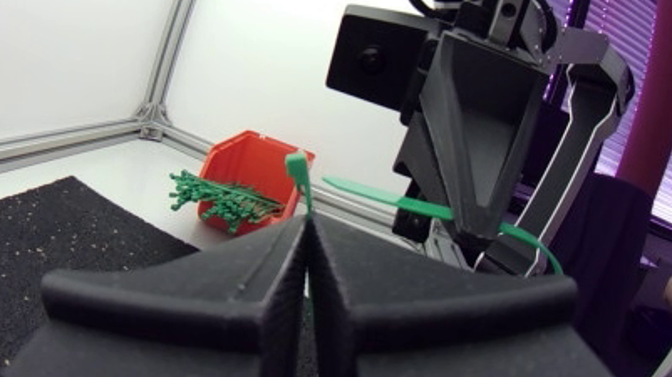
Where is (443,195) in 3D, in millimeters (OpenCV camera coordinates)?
(34, 3, 117)

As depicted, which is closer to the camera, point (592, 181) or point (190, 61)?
point (190, 61)

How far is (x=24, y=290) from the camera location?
0.27 m

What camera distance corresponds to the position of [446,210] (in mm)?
109

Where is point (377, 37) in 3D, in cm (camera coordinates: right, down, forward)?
(2.2, -7.4, 17.6)

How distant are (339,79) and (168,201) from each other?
49.6 cm

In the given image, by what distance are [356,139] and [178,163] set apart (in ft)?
1.27

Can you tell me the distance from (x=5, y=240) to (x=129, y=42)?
52.7 cm

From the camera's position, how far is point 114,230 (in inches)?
16.97

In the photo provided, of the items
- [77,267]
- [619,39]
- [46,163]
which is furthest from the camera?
[619,39]

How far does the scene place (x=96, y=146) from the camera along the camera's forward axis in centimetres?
64.8

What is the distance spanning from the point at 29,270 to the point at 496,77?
0.42 m

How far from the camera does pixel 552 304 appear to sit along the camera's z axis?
4.2cm

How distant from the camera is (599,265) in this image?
0.91m

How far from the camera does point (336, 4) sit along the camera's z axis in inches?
29.11

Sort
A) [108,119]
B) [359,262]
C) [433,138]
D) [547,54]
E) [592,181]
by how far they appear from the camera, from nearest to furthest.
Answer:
[359,262] → [433,138] → [547,54] → [108,119] → [592,181]

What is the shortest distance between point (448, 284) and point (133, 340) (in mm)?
41

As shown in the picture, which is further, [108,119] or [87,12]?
[108,119]

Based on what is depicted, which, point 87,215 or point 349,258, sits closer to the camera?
point 349,258

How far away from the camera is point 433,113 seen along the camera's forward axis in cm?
13.4

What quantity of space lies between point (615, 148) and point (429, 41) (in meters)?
2.92

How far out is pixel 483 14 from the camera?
0.14 meters

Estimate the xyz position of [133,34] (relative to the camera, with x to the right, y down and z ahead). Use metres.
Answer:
(-0.426, -0.310, 0.665)
